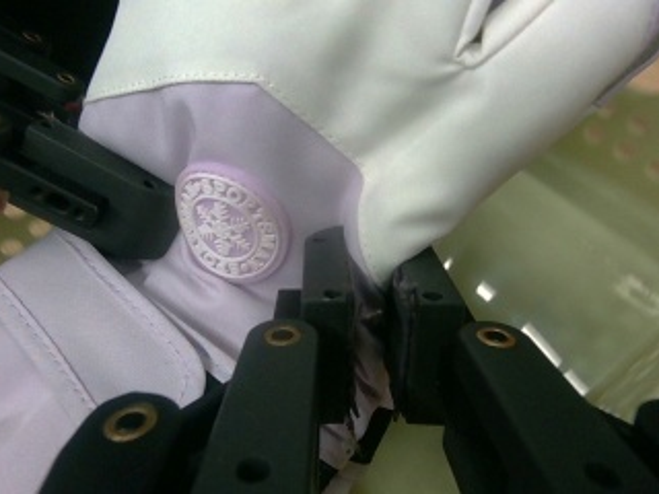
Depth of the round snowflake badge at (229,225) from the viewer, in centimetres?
Its depth is about 9.8 cm.
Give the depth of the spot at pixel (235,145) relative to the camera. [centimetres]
Roughly 9.2 cm from the viewpoint.
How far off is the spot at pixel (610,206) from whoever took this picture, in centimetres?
Approximately 20.1 cm.
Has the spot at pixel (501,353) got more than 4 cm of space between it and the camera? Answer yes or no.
Yes
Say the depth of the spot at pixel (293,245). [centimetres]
That's 10.2 cm.
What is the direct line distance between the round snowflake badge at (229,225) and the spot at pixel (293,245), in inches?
Looks like 0.6 in.
